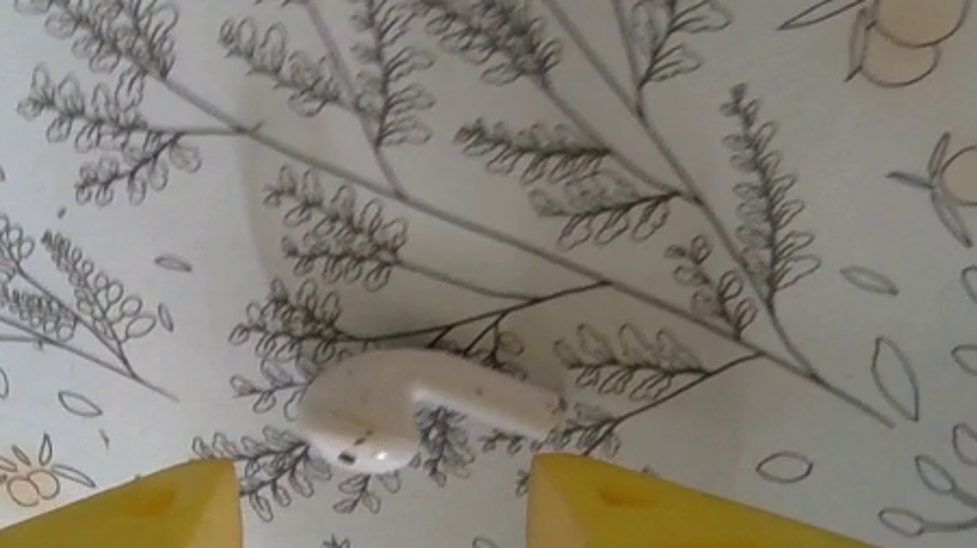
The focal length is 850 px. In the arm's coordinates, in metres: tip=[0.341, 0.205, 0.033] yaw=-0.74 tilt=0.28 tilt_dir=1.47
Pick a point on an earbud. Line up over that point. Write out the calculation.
Earbud: pixel (373, 397)
Going straight down, the gripper lands at: (399, 446)
Gap right in the image ≈ -0.004 m
Gap up in the image ≈ 0.004 m
Image right, in the arm's axes = (cos(yaw), sin(yaw)) = (cos(-0.74), sin(-0.74)) = (0.738, -0.674)
Image up, in the arm's axes = (-sin(yaw), cos(yaw)) = (0.674, 0.738)
Move = gap right × image right + gap up × image up = -0.004 × (0.738, -0.674) + 0.004 × (0.674, 0.738) = (0.000, 0.006) m
Target = tip + move = (0.341, 0.205) + (0.000, 0.006) = (0.341, 0.211) m
Length of the move = √(0.000² + 0.006²) = 0.006 m
Already lined up (within 0.02 m)? 0.006 < 0.02, so yes
